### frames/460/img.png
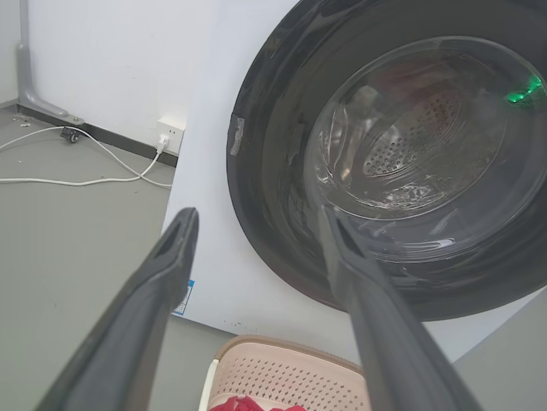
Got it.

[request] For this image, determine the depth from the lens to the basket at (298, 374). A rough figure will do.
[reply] about 22 in
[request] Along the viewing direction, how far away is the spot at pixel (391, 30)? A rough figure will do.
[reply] about 13 in
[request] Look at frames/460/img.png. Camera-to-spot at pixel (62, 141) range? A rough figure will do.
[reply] about 42 in
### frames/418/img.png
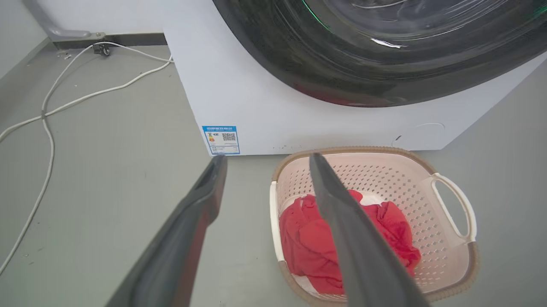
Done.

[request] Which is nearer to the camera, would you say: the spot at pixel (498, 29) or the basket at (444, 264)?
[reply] the spot at pixel (498, 29)
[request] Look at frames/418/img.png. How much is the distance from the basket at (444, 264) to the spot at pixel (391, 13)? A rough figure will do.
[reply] about 16 in
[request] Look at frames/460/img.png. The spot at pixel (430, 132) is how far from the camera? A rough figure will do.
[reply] about 17 in
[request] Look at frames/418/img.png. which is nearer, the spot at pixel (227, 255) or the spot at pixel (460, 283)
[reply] the spot at pixel (460, 283)
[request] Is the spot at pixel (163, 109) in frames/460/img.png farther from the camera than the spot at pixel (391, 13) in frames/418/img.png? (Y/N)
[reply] Y
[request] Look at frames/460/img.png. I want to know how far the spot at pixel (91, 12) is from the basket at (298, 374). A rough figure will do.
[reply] about 44 in
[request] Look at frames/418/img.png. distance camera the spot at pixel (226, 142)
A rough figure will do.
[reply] about 20 in
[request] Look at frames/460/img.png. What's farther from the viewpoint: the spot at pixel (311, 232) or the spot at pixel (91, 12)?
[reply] the spot at pixel (91, 12)
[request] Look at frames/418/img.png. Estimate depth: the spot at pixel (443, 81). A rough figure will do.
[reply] about 12 in
